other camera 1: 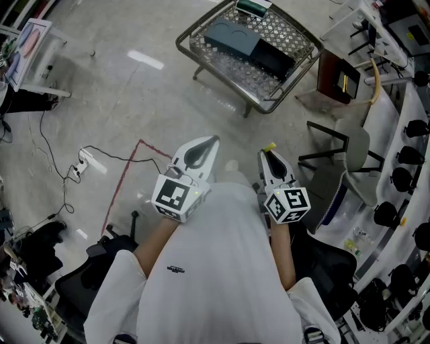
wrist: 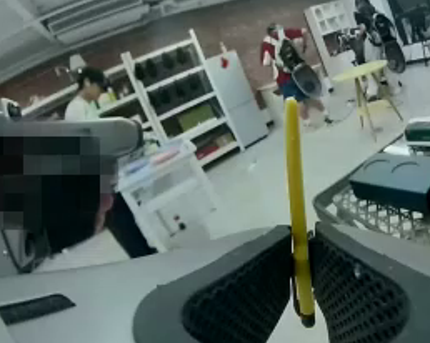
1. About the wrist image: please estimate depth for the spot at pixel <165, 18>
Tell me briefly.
3.73 m.
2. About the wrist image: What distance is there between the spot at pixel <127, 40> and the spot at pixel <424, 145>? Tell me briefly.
Just about 4.19 m.
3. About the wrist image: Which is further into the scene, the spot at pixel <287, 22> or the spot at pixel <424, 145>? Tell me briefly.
It's the spot at pixel <287, 22>.
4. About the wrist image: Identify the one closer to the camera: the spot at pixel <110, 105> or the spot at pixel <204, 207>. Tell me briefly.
The closer one is the spot at pixel <204, 207>.
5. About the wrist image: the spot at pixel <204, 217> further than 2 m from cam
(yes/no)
Yes.
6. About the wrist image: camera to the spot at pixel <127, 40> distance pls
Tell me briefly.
3.71 m from the camera.
